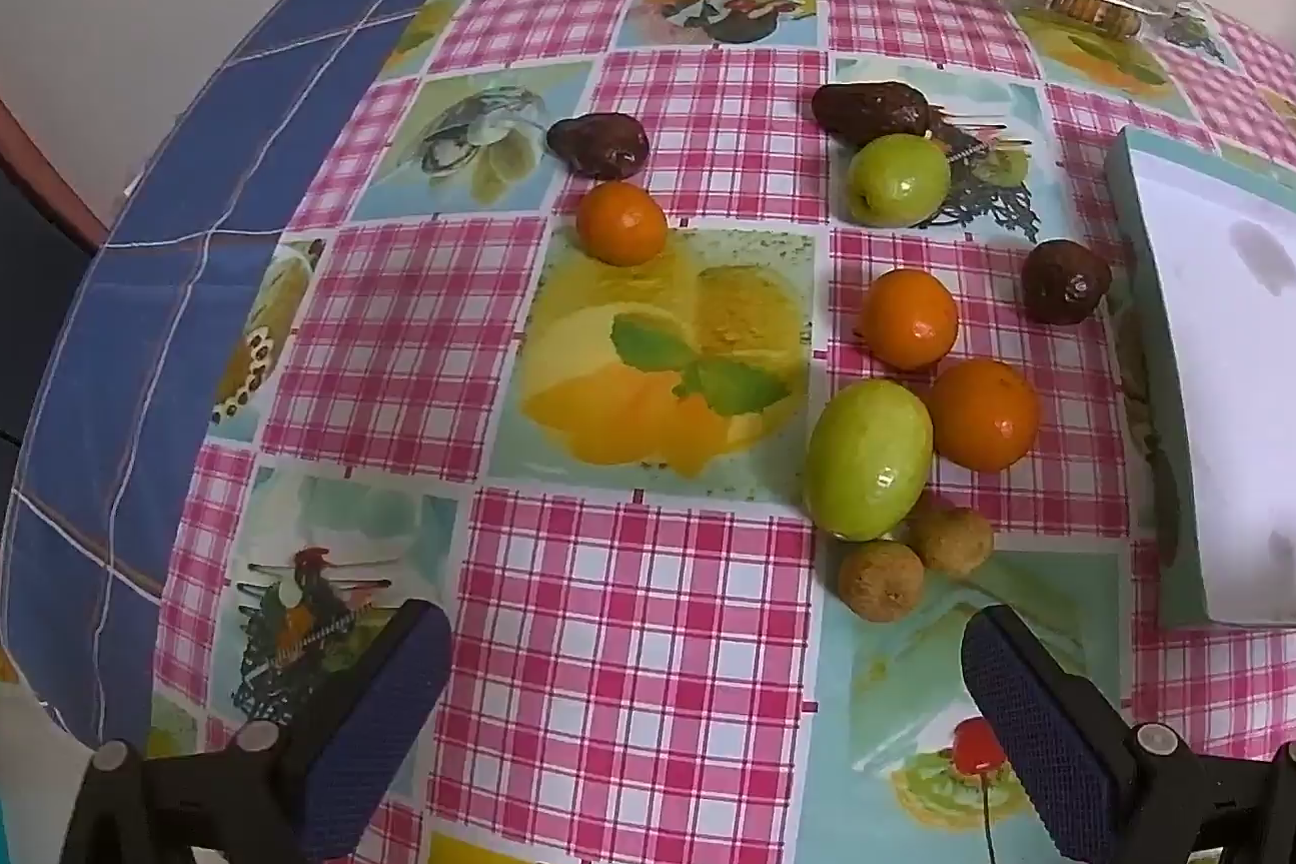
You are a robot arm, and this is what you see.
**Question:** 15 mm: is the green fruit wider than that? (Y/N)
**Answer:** Y

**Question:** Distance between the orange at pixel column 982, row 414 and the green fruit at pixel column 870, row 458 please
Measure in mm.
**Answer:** 43 mm

